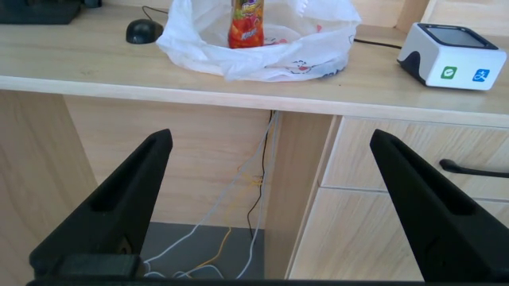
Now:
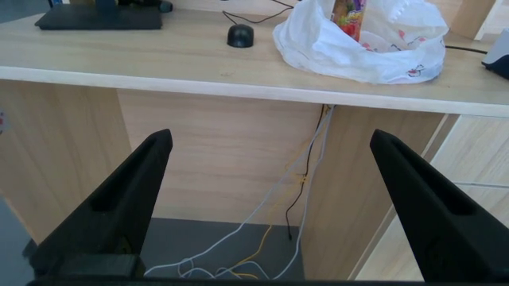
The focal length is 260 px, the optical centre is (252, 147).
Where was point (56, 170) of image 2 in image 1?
out of view
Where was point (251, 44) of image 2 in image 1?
[152, 40]
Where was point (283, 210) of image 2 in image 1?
[244, 213]
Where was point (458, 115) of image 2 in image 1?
[340, 116]
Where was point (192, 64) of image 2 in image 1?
[65, 61]
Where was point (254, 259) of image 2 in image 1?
[213, 263]
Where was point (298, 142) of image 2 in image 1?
[251, 143]
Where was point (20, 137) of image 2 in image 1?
out of view
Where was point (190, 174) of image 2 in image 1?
hidden
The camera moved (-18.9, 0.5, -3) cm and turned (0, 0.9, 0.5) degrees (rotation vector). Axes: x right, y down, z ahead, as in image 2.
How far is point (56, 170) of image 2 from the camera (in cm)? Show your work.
Same point in image 1: out of view, so can't triangulate
Depth ≈ 64.9 cm
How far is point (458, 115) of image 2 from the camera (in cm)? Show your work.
Same point in image 1: (340, 116)
Lens distortion: small
Corrected for the turn = (340, 116) rotated by (0, -0.9, -0.5) degrees = (335, 115)
Parallax in x = 335 - 458 = -123 px
Pixels from centre = 335 - 252 = 83 px
Depth = (focal length · move right - pixels from centre · move ahead) / parallax = (260 · (-18.9) - 83 · (-3)) / (-123) = (-4914 - (-249)) / (-123) = -4665 / (-123) = 37.9 cm
